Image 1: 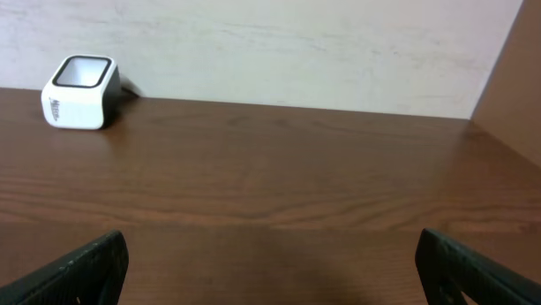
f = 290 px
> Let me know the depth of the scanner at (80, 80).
0.446 meters
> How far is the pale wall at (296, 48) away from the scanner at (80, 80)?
0.376 meters
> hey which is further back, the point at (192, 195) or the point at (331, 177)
The point at (331, 177)
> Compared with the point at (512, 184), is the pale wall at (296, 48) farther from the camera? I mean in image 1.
Yes
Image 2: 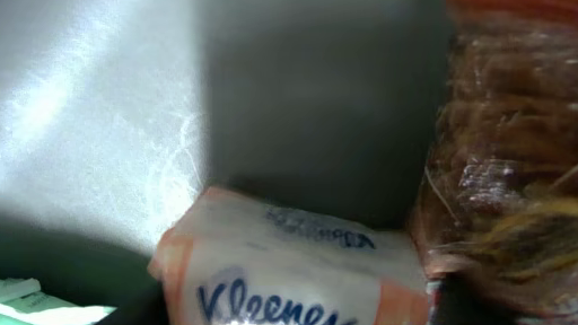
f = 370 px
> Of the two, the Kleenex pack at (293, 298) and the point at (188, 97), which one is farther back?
The point at (188, 97)
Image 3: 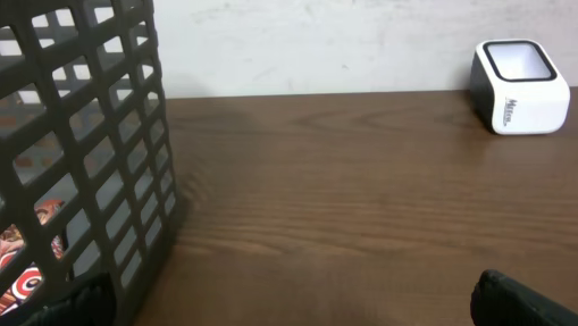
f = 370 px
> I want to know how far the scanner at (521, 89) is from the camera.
0.426 meters
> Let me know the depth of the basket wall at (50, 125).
0.162 meters
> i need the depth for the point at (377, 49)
0.557 meters
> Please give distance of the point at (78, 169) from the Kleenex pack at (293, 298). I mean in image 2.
0.069 meters
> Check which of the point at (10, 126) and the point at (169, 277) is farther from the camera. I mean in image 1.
The point at (10, 126)
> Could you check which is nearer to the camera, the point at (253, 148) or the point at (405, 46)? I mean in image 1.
The point at (253, 148)
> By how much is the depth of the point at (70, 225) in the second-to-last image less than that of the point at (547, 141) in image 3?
0.336 meters
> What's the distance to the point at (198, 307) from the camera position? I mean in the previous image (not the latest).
0.069 meters
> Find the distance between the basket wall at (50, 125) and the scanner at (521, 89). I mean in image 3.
0.466 meters
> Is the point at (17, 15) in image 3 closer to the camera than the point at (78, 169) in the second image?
No
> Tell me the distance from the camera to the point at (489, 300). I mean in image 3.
0.087 meters
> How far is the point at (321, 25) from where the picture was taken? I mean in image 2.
0.078 meters
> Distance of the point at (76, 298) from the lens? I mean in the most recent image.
0.084 meters
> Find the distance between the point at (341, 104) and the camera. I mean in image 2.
0.083 meters
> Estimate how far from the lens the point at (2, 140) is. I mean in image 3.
0.137 meters
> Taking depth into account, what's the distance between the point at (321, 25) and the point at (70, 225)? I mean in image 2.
0.087 meters
